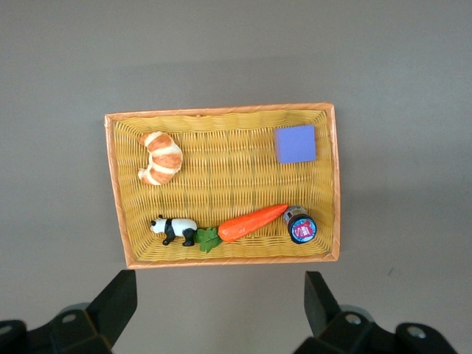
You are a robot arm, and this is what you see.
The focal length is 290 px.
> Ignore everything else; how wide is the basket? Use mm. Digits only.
278
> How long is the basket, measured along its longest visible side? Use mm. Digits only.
395
